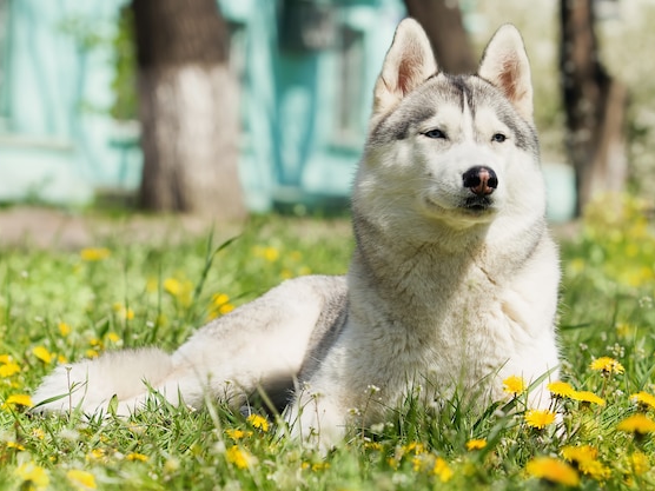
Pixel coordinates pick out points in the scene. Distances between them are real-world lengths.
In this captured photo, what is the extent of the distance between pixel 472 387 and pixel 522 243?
2.13 feet

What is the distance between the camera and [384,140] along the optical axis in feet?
23.6

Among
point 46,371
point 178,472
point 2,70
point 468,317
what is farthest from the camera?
point 2,70

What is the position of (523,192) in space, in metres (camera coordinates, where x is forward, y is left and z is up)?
(6.91, -0.72, 0.20)

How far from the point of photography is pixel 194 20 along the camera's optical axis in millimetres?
20930

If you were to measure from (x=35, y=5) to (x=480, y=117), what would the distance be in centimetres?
2395

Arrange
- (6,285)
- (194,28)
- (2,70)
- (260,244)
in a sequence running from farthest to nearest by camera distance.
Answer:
(2,70)
(194,28)
(260,244)
(6,285)

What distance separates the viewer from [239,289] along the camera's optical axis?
12.4 meters

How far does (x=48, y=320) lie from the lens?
9.24m

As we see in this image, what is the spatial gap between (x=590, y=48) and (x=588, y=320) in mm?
17463

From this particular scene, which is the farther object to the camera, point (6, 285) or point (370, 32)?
point (370, 32)

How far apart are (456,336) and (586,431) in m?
0.61

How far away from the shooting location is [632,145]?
56.7 m

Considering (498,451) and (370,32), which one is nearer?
(498,451)

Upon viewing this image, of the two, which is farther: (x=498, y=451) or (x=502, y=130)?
(x=502, y=130)

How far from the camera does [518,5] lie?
6128 centimetres

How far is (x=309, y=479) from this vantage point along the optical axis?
514cm

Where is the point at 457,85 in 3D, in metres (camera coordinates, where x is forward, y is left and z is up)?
(7.13, -0.49, 0.61)

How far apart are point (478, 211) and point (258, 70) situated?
29383 mm

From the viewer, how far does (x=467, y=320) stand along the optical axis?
6.66m

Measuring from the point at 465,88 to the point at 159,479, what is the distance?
8.15ft

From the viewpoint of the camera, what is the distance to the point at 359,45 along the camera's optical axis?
123 ft

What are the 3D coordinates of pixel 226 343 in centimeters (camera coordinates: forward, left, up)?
(791, 42, -41)
